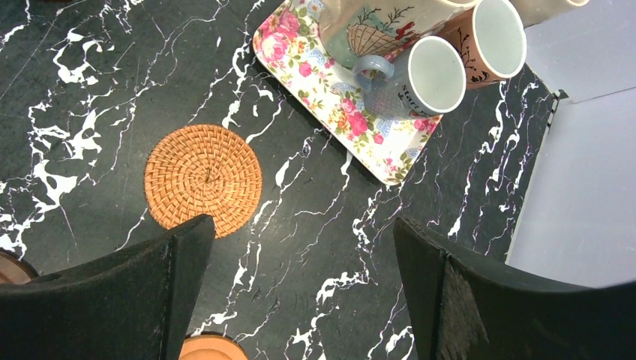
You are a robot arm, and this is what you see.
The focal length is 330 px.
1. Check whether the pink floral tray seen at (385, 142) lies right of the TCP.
yes
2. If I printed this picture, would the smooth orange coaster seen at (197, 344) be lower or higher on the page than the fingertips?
lower
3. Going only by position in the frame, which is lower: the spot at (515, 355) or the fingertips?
the spot at (515, 355)
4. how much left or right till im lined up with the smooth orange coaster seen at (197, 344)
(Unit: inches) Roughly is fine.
left 4
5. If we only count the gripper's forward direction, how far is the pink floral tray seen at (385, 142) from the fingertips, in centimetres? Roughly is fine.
19
